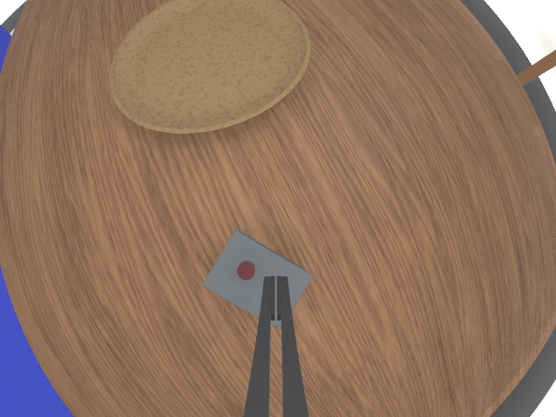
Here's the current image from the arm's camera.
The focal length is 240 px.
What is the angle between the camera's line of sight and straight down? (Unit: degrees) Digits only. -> 8
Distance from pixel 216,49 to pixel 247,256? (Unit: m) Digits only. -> 0.209
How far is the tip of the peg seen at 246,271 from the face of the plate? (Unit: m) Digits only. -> 0.010
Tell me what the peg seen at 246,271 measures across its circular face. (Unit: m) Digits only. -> 0.011
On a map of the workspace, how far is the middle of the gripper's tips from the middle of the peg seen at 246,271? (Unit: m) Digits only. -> 0.016
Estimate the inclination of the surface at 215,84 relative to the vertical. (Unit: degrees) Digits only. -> 90
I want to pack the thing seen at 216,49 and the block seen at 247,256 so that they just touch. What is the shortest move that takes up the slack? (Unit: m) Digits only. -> 0.083
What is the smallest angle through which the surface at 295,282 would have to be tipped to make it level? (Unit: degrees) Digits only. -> 0
